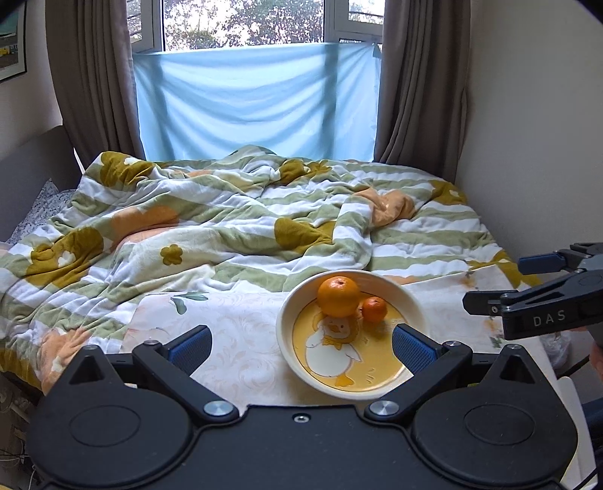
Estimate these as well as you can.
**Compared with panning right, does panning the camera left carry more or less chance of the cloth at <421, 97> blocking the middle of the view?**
less

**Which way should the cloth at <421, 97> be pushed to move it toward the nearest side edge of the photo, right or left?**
right

